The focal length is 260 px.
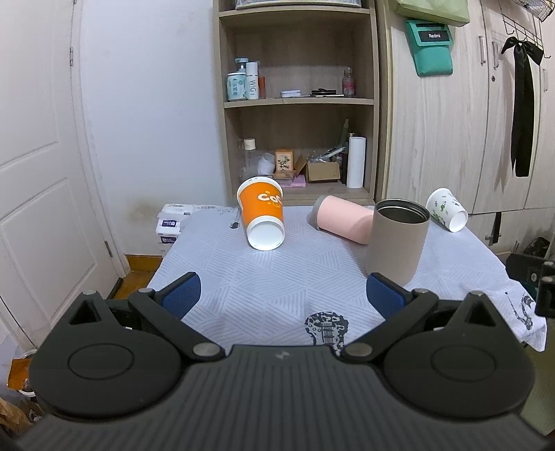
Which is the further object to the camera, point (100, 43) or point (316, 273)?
point (100, 43)

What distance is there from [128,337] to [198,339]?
0.02 meters

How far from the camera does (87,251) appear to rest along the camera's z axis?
109.7 cm

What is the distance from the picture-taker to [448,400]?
0.04 meters

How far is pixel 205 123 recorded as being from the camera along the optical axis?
108.8cm

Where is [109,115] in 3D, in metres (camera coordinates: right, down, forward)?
(-0.878, -0.503, 1.052)

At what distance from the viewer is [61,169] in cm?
89.3

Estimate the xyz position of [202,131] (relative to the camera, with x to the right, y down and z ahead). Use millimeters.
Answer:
(-355, -373, 1104)

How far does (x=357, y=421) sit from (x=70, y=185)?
1.42 metres

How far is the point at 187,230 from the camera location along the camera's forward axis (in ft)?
1.63

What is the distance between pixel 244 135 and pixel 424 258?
0.86 meters

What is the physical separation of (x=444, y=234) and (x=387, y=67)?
49.6 centimetres

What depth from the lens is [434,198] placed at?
1.572 ft

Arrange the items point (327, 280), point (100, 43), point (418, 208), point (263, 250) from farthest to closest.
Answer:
point (100, 43), point (263, 250), point (327, 280), point (418, 208)

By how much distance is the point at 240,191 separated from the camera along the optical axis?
1.643 ft

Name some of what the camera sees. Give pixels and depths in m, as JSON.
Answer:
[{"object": "table", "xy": [278, 277], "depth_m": 0.363}]

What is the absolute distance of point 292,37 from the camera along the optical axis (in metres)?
0.85

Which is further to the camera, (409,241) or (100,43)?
(100,43)
